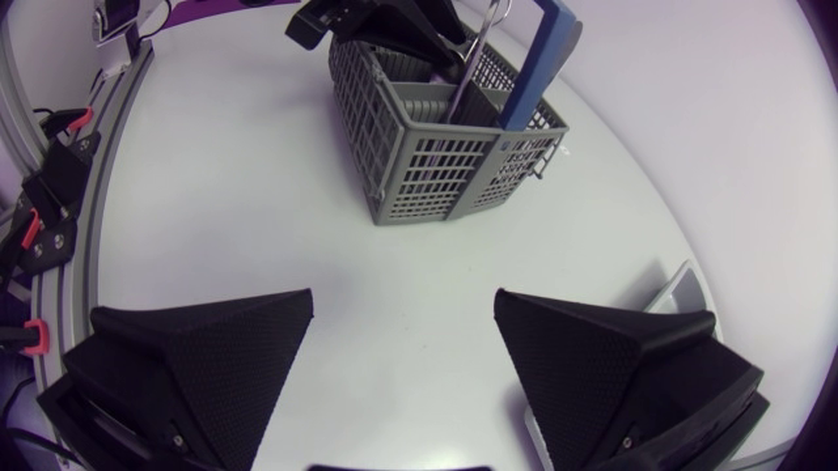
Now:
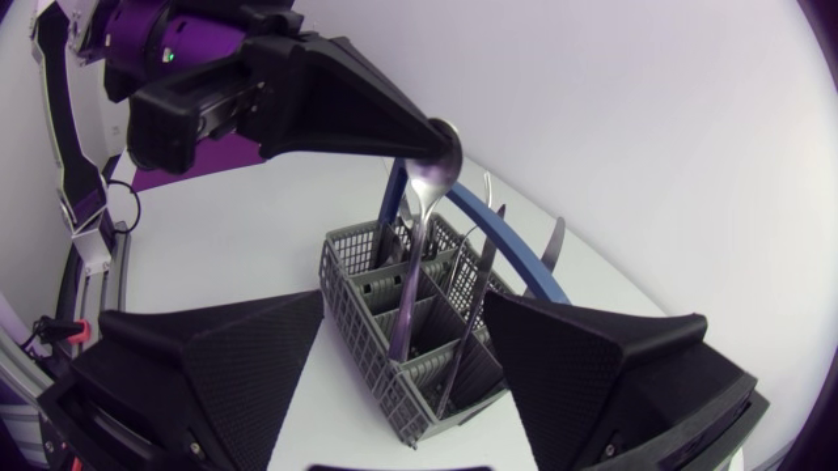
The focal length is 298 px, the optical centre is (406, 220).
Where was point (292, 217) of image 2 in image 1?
hidden
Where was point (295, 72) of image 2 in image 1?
moved
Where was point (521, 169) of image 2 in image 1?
hidden
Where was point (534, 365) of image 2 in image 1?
on the gripper
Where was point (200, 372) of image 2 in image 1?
on the gripper
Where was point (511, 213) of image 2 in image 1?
hidden
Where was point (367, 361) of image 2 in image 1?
[352, 113]
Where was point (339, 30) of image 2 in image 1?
out of view
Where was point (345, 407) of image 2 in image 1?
[320, 175]
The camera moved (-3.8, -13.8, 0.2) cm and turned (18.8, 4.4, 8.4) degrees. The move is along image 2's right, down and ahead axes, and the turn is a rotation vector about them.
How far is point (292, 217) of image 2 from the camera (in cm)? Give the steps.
In image 1: hidden, so can't triangulate
Depth by eye ≈ 49.9 cm
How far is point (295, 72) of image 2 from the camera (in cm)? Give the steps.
In image 1: it moved, so can't triangulate
Depth by eye ≈ 8.7 cm
